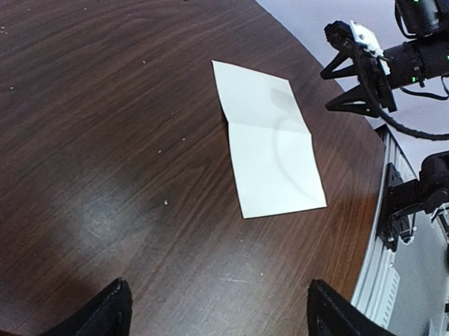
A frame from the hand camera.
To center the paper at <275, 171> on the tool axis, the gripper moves 6.6 centimeters to the right and 4.2 centimeters down.
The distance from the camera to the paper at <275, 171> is 29.3 centimeters.
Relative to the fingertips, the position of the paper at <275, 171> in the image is higher.
